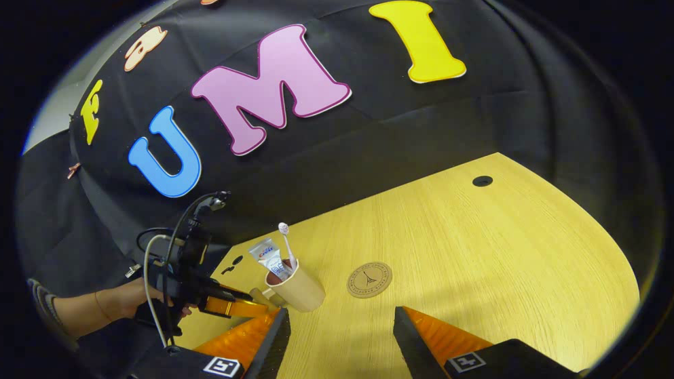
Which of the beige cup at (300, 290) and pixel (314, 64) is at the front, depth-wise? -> the beige cup at (300, 290)
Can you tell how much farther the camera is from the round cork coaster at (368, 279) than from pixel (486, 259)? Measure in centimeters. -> around 9.0 cm
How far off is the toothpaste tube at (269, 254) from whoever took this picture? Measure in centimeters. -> around 37.0 cm
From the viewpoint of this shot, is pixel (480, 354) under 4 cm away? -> no
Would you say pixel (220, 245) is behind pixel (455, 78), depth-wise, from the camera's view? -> yes
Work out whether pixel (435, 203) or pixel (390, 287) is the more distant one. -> pixel (435, 203)
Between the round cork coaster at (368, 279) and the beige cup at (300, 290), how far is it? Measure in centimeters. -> around 12.5 cm
